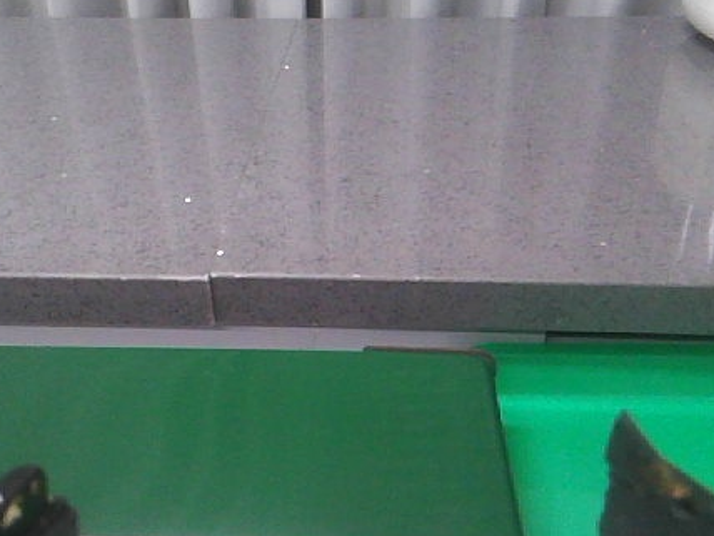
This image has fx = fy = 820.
Operator: How far back from the lens is the spot at (688, 411)?
Robot: 56.5 centimetres
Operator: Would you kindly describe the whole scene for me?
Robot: A shiny grey speckled countertop with a visible seam fills the upper half of the view, with a pale ridged surface behind it. Below it are a dark green flat surface and a brighter green area to its right. Blurry dark gripper fingers show in the two bottom corners, and part of a white rounded object is at the top right.
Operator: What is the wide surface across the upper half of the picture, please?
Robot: A grey speckled countertop
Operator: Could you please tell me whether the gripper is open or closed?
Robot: It is open.
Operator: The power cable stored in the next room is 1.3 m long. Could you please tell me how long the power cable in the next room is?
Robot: The power cable is 1.3 m long.
Operator: How much more depth does point (521, 381) have than point (649, 520)?
Robot: 46.8 centimetres
